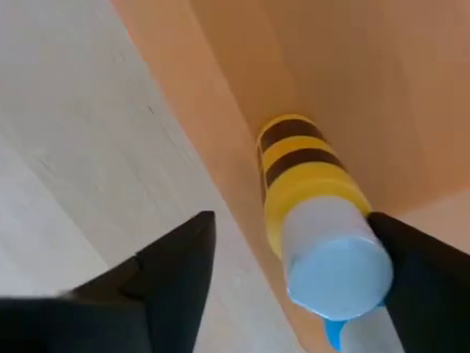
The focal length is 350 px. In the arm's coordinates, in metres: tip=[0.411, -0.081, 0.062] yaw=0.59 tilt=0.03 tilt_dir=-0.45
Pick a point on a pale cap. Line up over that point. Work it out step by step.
Pale cap: at (312, 219)
Where the gripper would land: (295, 227)
Offset right in the image ≈ 0.003 m
Offset up in the image ≈ 0.011 m
Image right, in the arm's axes = (cos(yaw), sin(yaw)) = (cos(0.59), sin(0.59)) = (0.831, 0.556)
Image up, in the arm's axes = (-sin(yaw), cos(yaw)) = (-0.556, 0.831)
Move = offset right · image right + offset up · image up = 0.003 · (0.831, 0.556) + 0.011 · (-0.556, 0.831) = (-0.004, 0.011) m
Goal = tip + move = (0.411, -0.081) + (-0.004, 0.011) = (0.407, -0.070) m
Length of the move = √((-0.004)² + 0.011²) = 0.012 m
Lined up already (within 0.02 m)? 0.012 < 0.02, so yes
